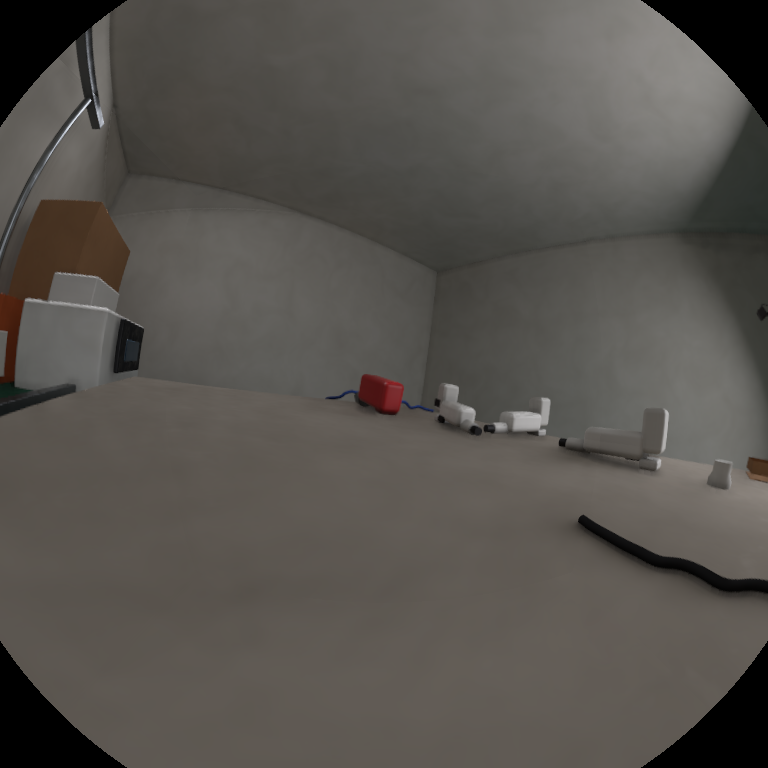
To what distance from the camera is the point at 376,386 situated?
108.0cm

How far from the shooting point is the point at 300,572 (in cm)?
13.2

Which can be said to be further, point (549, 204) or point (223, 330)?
point (223, 330)

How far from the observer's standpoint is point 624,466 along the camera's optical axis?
481 millimetres

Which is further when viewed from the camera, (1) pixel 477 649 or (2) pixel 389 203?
(2) pixel 389 203

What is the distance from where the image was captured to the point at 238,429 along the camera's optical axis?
17.54 inches

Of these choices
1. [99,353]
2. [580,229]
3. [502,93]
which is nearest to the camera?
[99,353]

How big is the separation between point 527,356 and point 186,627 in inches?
124.21

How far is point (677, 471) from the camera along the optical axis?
0.403 metres

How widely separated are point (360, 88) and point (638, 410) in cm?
324.1

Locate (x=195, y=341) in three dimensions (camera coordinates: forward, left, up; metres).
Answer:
(2.228, 1.808, 0.408)

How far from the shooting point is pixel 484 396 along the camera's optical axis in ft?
10.300

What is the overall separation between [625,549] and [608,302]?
2.850 meters

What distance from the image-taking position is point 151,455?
229 mm

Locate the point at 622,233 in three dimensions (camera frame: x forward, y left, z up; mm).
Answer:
(1756, -2378, 1501)

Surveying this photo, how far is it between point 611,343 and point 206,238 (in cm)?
406.2

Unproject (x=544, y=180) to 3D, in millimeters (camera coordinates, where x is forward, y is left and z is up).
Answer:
(1569, -1305, 1654)

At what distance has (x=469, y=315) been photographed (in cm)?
343.8

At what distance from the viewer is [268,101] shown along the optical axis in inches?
42.73

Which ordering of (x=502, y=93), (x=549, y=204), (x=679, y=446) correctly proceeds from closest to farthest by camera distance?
(x=502, y=93) < (x=679, y=446) < (x=549, y=204)

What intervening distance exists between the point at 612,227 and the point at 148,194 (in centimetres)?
465.6

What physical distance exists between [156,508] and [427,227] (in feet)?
10.808

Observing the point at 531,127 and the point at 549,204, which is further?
the point at 549,204
